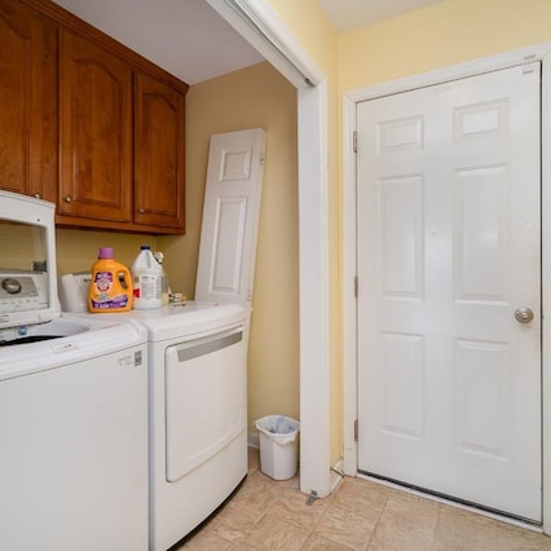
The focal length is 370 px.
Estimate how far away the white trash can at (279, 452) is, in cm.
199.1
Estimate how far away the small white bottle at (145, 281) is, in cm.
183.4
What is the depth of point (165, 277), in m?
2.047
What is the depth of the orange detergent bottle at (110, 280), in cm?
173.5
